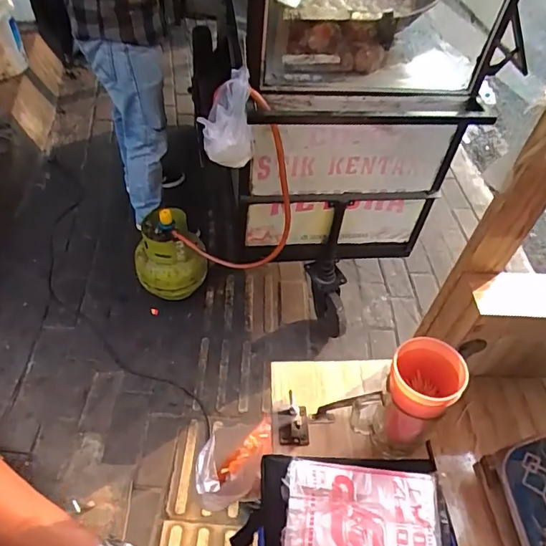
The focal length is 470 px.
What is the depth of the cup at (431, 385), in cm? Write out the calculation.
Opposite edges: (419, 336), (419, 441)
Actual size ~ 11.7 cm
Size in the image = 441 - 336 = 105 px
Depth = focal length * actual size / size in the image = 470 * 11.7 / 105 = 52.4 cm
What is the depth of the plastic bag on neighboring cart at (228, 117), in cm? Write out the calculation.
Opposite edges: (232, 69), (237, 168)
Actual size ~ 23.9 cm
Size in the image = sqrt((237 - 232)**2 + (168 - 69)**2) = 99 px
Depth = focal length * actual size / size in the image = 470 * 23.9 / 99 = 113.5 cm
